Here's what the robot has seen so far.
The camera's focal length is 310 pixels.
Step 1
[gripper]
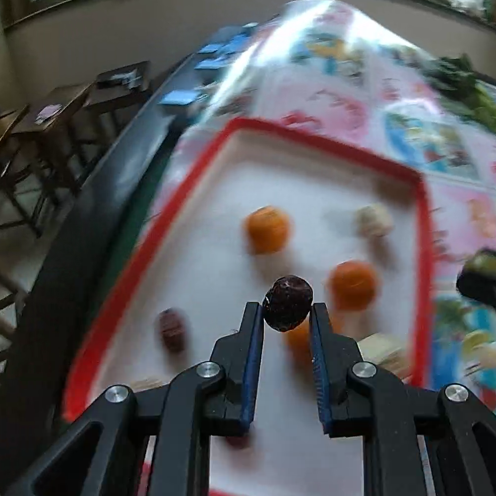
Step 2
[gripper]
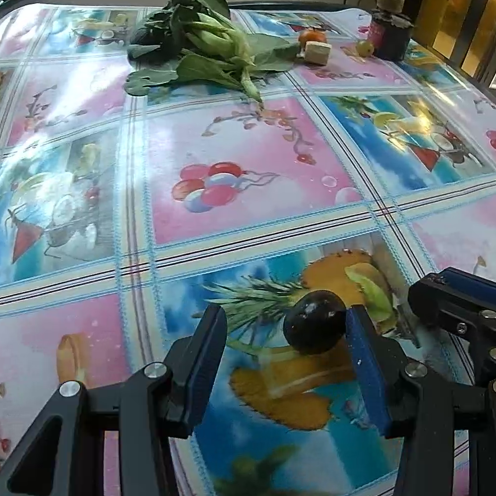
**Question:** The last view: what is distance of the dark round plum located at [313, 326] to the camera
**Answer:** 12.0 cm.

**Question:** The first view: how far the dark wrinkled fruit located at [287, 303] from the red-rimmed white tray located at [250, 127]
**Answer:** 22.3 cm.

